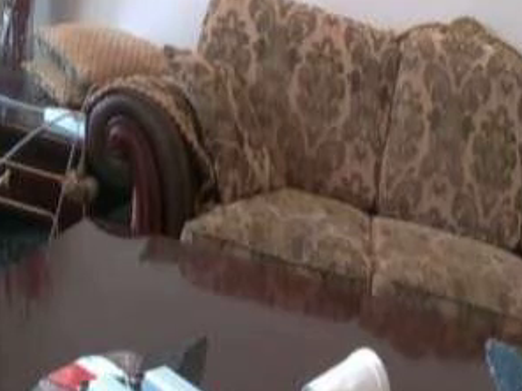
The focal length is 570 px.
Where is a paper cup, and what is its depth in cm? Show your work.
Location: (353, 388)
Opposite edges: (309, 383), (388, 383)
Size in pixels = 388 - 309 = 79 px
Physical size ~ 9.9 cm
Distance from the camera = focal length * physical size / size in pixels = 570 * 9.9 / 79 = 71.4 cm
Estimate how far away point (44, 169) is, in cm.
171.7
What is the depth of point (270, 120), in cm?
212.5
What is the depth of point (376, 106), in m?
2.14
